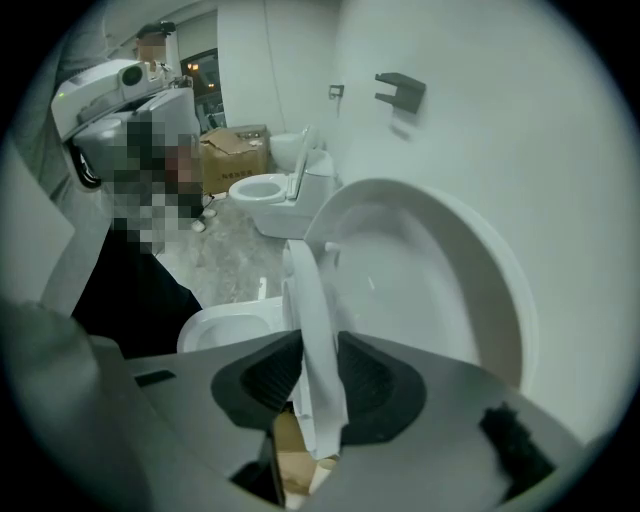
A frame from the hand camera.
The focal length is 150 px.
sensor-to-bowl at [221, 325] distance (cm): 48.9
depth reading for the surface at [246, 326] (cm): 50.9
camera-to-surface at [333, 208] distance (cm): 16.9
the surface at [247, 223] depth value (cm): 127.3
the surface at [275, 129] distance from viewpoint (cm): 180.7
